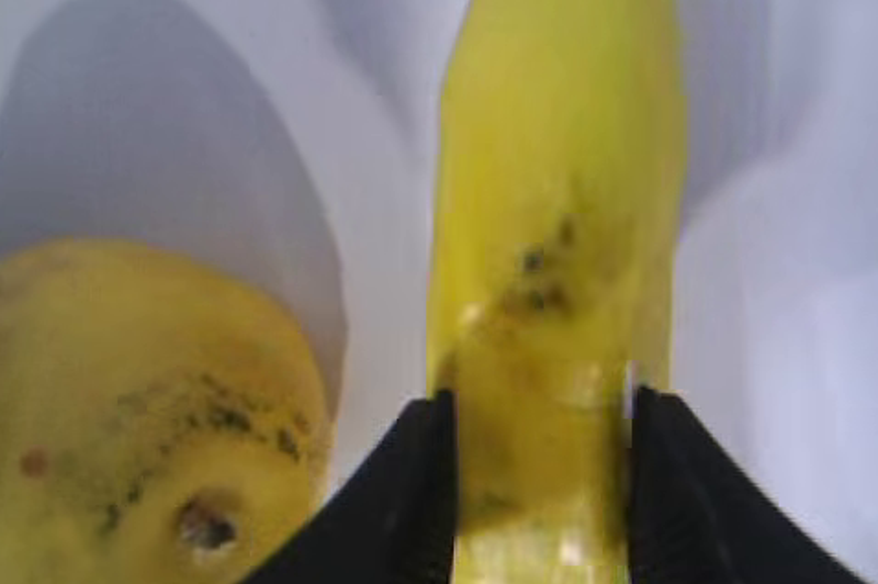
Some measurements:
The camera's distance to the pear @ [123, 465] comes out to 12 cm.
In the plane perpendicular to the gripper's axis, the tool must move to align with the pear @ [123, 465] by 6 cm left and 0 cm down.
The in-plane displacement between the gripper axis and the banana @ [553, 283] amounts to 0 cm right and 3 cm up.
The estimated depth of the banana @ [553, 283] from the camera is 11 cm.
